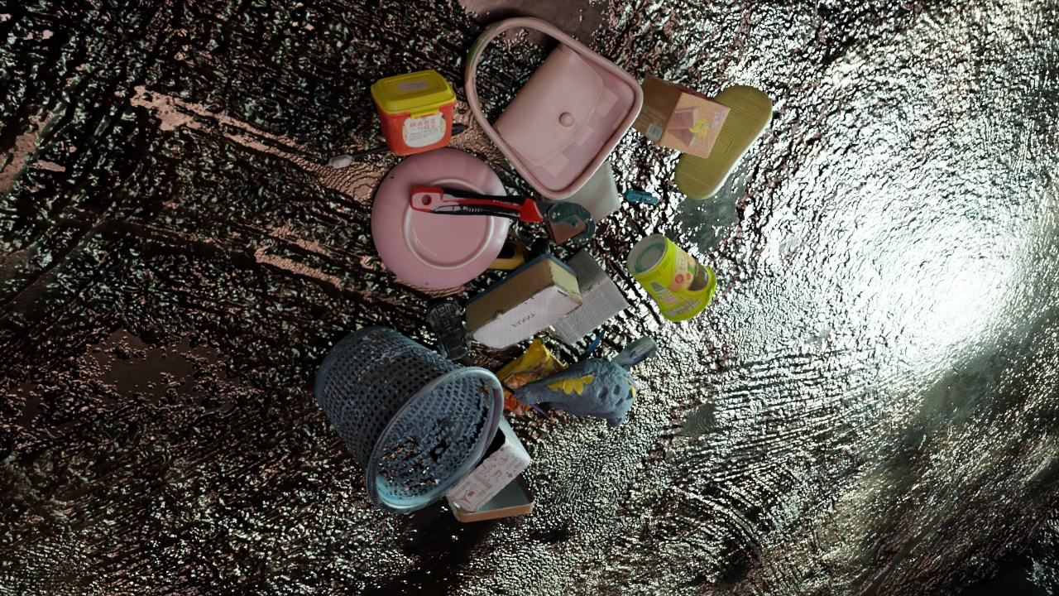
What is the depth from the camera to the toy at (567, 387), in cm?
127.7
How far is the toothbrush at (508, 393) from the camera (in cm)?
121.2
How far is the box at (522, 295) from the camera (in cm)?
111.2
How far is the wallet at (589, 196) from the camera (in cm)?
112.0
